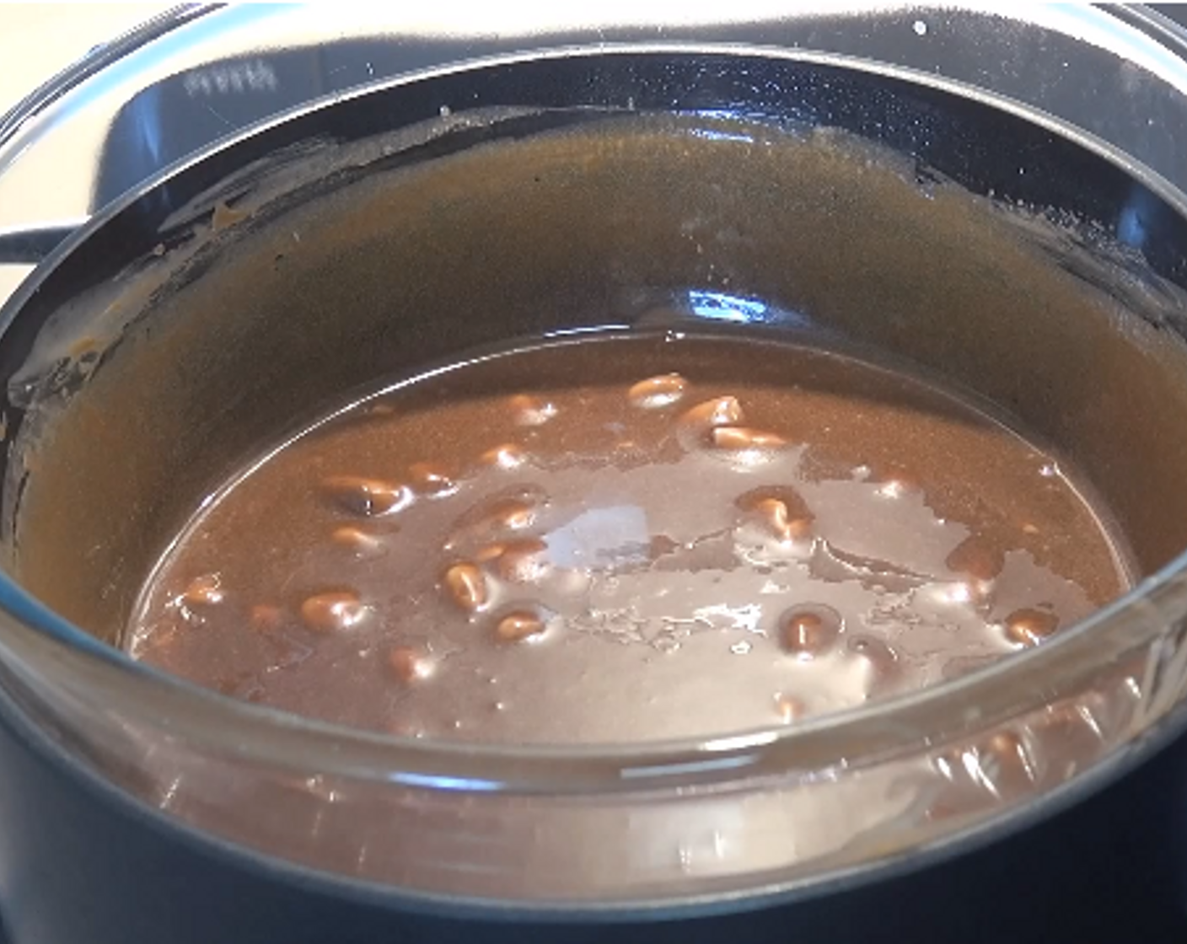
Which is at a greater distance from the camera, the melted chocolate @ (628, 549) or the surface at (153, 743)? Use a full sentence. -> Between the surface at (153, 743) and the melted chocolate @ (628, 549), the one that lies farther from the camera is the melted chocolate @ (628, 549).
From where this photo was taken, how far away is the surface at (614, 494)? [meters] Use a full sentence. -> The surface at (614, 494) appears at a camera distance of 0.465 m.
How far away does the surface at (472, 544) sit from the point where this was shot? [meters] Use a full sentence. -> Along the camera's viewing axis, the surface at (472, 544) is 0.454 m out.
